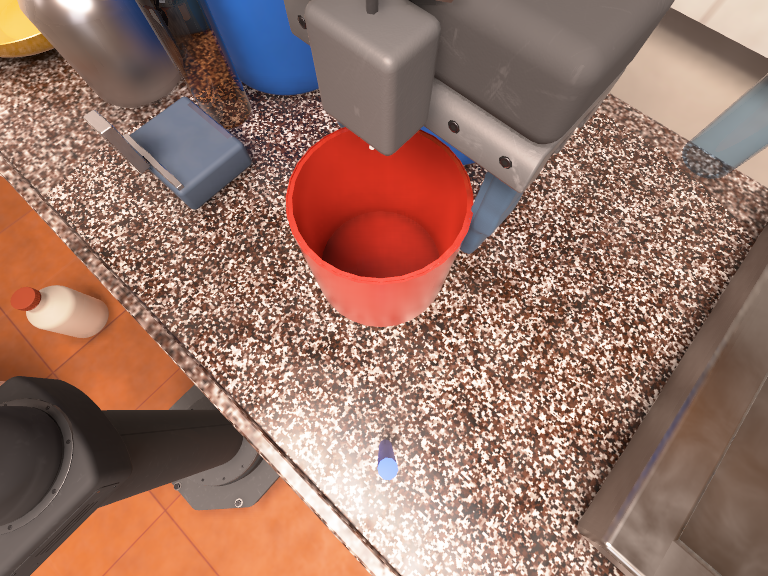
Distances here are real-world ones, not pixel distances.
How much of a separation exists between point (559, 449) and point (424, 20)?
1.619 ft

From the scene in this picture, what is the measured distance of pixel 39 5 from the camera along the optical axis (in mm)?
471

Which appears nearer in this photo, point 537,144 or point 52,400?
point 537,144

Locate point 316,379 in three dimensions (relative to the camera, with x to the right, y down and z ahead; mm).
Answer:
(-88, 120, 476)

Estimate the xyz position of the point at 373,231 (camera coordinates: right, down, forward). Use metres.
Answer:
(-0.008, -0.041, 0.263)

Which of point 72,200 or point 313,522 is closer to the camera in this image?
point 72,200

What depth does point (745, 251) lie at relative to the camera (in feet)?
1.76

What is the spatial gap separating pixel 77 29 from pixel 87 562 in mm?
1524

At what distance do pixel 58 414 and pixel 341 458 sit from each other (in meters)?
0.42

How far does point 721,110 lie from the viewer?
816 mm

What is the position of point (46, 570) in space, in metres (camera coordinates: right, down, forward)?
(-1.089, 0.912, 1.175)

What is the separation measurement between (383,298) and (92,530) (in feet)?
5.33

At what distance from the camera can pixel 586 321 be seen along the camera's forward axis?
0.50m

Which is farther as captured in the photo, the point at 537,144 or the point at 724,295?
the point at 724,295

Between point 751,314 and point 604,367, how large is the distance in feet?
0.58

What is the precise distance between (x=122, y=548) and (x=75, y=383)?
601 mm

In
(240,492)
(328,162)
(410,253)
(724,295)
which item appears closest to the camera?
(328,162)

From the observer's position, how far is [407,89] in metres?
0.10

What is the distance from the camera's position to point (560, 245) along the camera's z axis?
539mm

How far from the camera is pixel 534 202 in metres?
0.56

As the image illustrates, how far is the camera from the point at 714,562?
40.6cm

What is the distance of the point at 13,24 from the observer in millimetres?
664

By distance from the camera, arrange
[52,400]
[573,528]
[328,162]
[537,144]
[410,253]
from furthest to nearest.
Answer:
[52,400] → [573,528] → [410,253] → [328,162] → [537,144]
